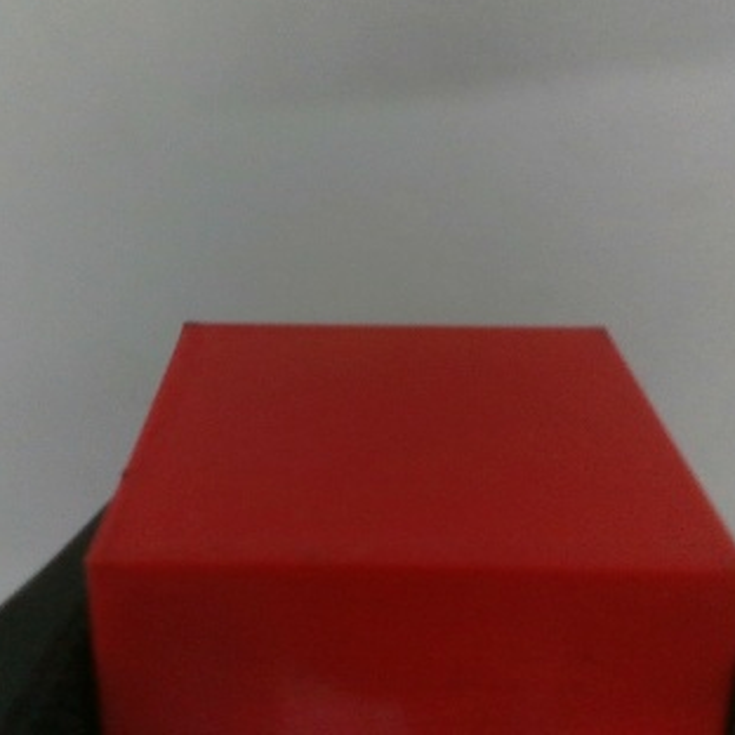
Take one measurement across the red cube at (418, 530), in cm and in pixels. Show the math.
Physical size ≈ 5.6 cm
Opposite edges: (100, 530), (724, 530)
Size in the image = 724 - 100 = 624 px
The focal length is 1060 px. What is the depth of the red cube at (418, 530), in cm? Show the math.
Depth = focal length × physical size / size in the image = 1060 × 5.6 / 624 = 9.5 cm
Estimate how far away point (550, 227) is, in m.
0.203
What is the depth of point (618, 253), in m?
0.205
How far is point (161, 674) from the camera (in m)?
0.089
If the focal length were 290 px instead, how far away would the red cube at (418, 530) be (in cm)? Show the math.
Depth = focal length × physical size / size in the image = 290 × 5.6 / 624 = 2.6 cm
